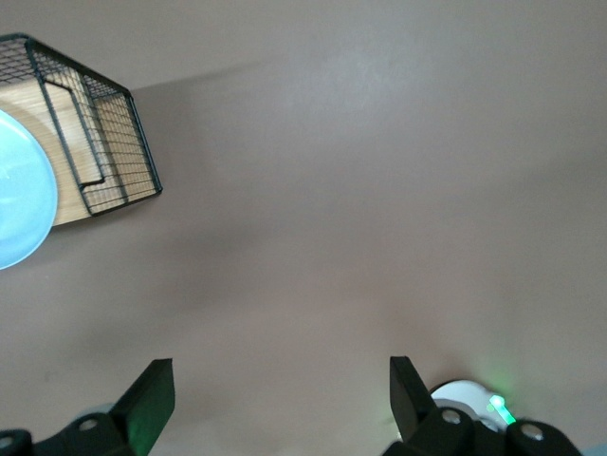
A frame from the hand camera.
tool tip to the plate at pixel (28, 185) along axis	243 mm
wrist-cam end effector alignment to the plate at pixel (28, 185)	287 mm to the left, 80 mm up
